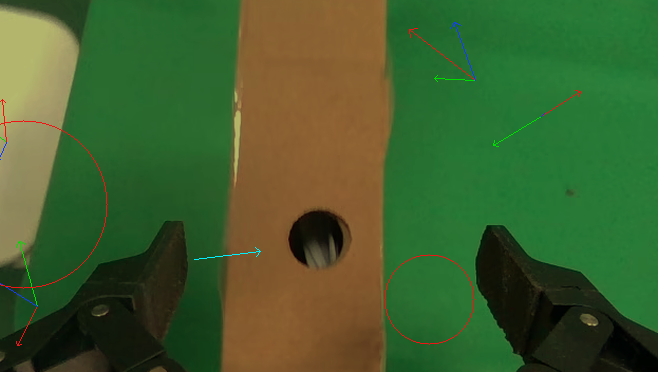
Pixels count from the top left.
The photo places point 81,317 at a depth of 3.8 in.
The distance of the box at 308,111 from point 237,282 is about 2.4 in.
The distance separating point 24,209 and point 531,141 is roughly 30.7 in.
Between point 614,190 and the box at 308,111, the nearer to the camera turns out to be the box at 308,111.
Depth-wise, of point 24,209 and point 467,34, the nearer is point 467,34.
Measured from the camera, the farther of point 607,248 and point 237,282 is point 607,248.
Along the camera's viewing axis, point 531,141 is 16.1 in out.
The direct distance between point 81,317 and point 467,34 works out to 16.2 in.
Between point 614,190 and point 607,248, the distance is 2.0 in.
